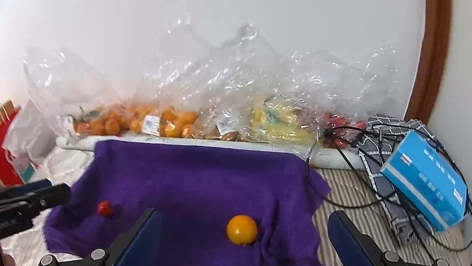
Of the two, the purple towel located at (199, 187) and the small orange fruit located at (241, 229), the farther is the purple towel.
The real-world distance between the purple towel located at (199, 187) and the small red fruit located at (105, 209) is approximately fourteen centimetres.
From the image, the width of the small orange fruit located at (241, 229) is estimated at three centimetres.
